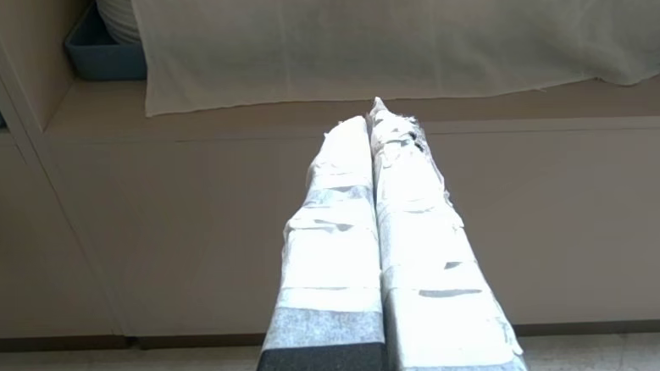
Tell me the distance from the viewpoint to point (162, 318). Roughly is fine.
28 in
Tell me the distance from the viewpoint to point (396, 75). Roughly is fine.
21 in
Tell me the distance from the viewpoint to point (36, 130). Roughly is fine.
20 in
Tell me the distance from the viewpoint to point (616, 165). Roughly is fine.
21 in
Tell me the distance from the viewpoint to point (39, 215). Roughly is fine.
23 in
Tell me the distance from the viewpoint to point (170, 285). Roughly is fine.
26 in
